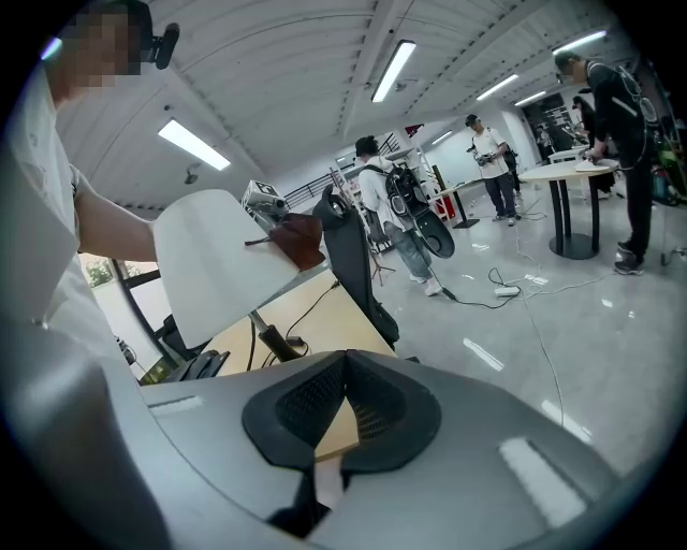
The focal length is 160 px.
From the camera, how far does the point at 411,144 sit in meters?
3.243

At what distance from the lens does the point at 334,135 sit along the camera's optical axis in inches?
120.84

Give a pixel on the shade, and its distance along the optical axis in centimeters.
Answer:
(209, 264), 14.7 centimeters

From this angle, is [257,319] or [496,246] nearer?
[257,319]

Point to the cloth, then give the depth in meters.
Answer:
[298, 239], 0.230 meters

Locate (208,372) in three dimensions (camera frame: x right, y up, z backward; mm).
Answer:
(-523, -381, -441)

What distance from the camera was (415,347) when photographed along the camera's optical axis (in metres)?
1.098

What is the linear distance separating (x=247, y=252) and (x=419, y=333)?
4.431 feet

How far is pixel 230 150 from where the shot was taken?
1812 millimetres

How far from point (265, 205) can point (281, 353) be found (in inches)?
12.37

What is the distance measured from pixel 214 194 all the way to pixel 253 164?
3217 mm

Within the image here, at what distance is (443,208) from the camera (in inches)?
133.80

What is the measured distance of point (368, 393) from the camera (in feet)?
0.281

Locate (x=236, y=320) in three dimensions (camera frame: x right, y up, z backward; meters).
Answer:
(-0.115, -0.051, -0.146)

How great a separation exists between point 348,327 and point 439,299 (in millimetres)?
1349

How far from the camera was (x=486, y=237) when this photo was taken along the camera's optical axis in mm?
1850

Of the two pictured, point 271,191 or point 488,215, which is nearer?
point 271,191

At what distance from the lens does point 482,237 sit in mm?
1932

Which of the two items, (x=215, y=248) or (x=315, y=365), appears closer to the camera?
(x=315, y=365)
